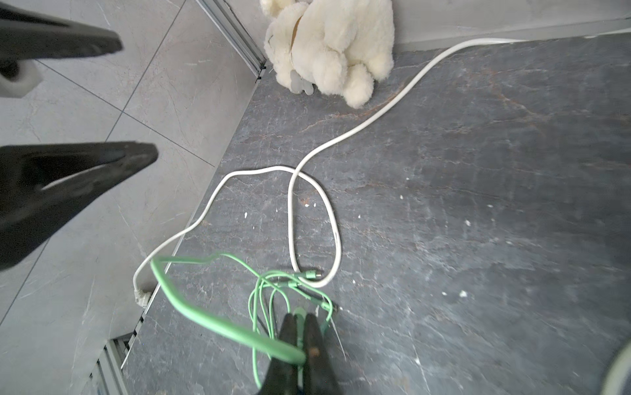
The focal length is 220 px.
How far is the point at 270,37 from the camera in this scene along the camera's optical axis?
0.38 metres

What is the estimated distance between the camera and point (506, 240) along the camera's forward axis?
216 millimetres

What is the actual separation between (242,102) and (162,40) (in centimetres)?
20.7

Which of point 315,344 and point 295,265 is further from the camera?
point 295,265

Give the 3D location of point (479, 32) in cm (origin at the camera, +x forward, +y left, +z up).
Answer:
(30.4, -24.2, 21.3)

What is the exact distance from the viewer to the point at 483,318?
0.21 m

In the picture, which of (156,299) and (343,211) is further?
(156,299)

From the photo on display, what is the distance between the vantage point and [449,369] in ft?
0.68

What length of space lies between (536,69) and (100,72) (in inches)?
25.16

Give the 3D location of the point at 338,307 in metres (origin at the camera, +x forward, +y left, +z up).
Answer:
(0.275, -0.043, -0.128)

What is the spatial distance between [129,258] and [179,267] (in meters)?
0.13

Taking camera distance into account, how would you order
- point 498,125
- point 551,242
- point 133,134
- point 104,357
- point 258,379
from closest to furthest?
point 551,242 < point 498,125 < point 258,379 < point 133,134 < point 104,357

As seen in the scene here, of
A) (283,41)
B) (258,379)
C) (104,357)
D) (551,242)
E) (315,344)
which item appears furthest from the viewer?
(104,357)

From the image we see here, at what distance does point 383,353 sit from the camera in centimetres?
23.7

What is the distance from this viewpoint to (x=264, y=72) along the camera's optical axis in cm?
53.6

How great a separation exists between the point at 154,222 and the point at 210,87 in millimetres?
325

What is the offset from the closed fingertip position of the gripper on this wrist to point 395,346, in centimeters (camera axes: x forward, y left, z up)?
(13.8, -9.7, -9.6)

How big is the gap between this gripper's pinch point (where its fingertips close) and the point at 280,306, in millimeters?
242

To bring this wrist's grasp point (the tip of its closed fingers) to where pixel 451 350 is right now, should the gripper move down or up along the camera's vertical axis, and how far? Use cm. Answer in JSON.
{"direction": "down", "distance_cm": 8.5}

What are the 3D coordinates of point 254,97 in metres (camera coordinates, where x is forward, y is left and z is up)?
(0.519, 0.116, 0.219)

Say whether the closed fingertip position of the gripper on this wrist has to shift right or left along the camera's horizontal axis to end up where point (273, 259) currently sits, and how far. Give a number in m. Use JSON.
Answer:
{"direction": "left", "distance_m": 0.048}

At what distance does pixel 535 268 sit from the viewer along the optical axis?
7.86 inches

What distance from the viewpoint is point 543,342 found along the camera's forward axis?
0.18m

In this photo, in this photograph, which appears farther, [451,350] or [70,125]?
[70,125]

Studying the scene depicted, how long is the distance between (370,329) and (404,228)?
4.51 inches

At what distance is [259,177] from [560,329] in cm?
40.5

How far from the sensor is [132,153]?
0.12 metres
